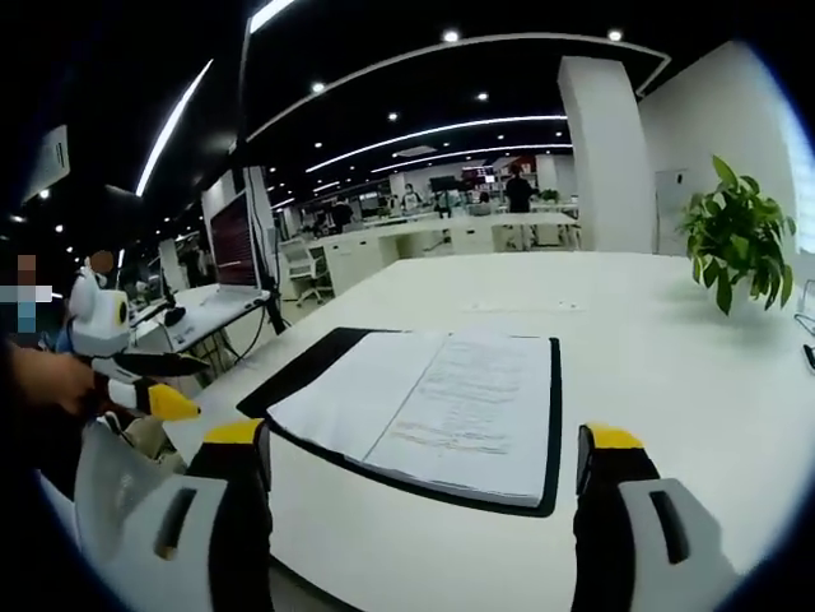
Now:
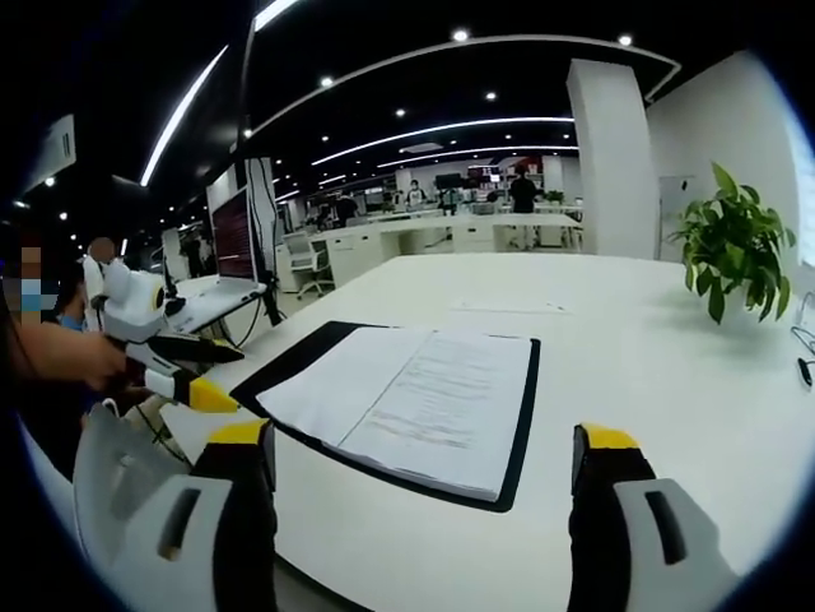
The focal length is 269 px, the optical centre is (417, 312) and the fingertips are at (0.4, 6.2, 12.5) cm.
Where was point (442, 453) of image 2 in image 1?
[478, 461]
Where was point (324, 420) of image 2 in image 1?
[344, 432]
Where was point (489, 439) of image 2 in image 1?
[524, 443]
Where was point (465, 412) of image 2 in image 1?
[494, 416]
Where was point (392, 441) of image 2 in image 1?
[422, 452]
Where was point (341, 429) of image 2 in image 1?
[365, 441]
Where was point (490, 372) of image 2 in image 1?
[514, 374]
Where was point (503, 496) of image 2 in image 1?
[545, 501]
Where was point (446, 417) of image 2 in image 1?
[475, 423]
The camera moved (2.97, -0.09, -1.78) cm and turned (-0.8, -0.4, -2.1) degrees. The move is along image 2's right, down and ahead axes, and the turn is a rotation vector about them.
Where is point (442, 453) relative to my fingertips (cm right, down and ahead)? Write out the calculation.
Same point in image 1: (478, 461)
Lens distortion: too large to triangulate
Depth by eye ~ 25.2 cm
Right of the camera ~ 2.6 cm
Down from the camera ~ 14.6 cm
From the fingertips = (right, down, depth) - fingertips = (2.6, 14.6, 25.2) - (0.4, 6.2, 12.5) = (2.2, 8.4, 12.7) cm
Between the fingers? no
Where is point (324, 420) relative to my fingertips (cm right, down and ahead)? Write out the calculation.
Same point in image 1: (344, 432)
Lens distortion: too large to triangulate
Depth by eye ~ 32.0 cm
Right of the camera ~ -12.4 cm
Down from the camera ~ 14.1 cm
From the fingertips = (right, down, depth) - fingertips = (-12.4, 14.1, 32.0) - (0.4, 6.2, 12.5) = (-12.8, 7.9, 19.5) cm
Between the fingers? no
